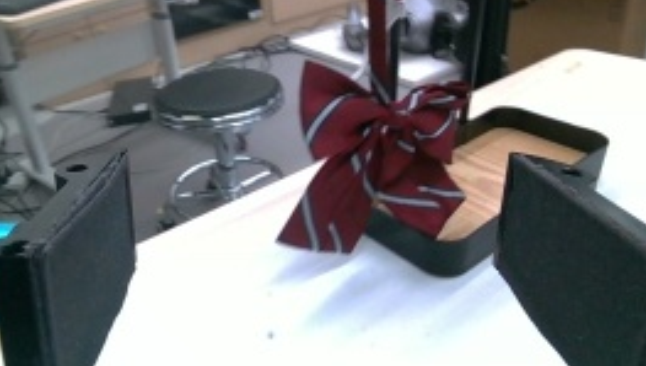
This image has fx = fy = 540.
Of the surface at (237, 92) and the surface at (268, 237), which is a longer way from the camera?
the surface at (237, 92)
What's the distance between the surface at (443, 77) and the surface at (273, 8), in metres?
About 1.1 m apart.
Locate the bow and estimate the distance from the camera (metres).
(381, 153), 0.3 m
